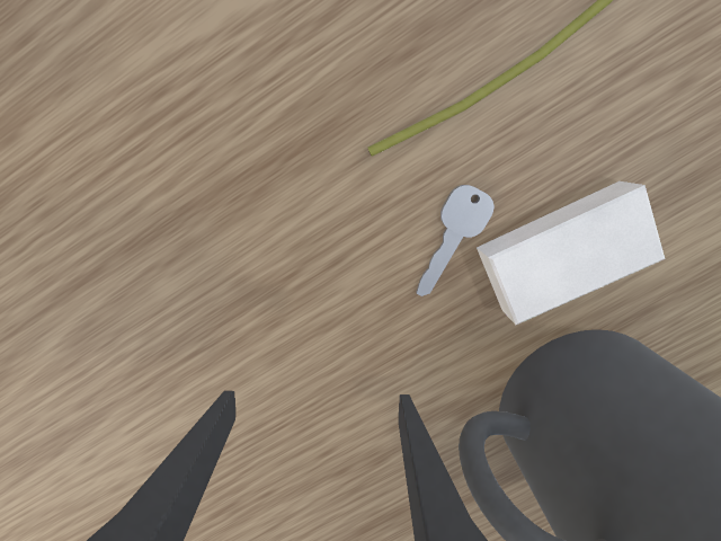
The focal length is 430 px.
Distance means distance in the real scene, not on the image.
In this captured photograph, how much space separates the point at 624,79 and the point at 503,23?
0.183 feet

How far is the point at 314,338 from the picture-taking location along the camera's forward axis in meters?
0.20

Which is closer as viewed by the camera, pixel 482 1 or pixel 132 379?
pixel 482 1

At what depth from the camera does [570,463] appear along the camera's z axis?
15.7cm

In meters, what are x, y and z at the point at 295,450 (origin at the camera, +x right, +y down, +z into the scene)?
(-0.033, 0.092, 0.221)

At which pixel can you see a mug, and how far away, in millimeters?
(602, 445), 150 millimeters

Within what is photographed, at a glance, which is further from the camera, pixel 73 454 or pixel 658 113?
pixel 73 454

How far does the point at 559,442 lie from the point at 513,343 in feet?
0.17

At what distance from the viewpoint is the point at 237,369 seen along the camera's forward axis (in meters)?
0.21

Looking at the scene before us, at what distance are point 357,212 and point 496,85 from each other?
0.07 m

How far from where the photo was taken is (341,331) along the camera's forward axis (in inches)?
7.99

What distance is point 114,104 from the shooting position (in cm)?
17.0

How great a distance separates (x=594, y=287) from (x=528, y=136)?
0.227ft

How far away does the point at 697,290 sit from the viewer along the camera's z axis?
204 mm

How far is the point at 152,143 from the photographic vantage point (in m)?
0.17

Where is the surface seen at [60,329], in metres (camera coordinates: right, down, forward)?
(-0.138, 0.027, 0.197)

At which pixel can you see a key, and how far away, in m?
(457,227), 0.187 m

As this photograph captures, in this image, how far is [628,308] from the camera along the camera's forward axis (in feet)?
0.67

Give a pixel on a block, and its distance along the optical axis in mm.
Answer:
(572, 250), 176 mm

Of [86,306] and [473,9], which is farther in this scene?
[86,306]
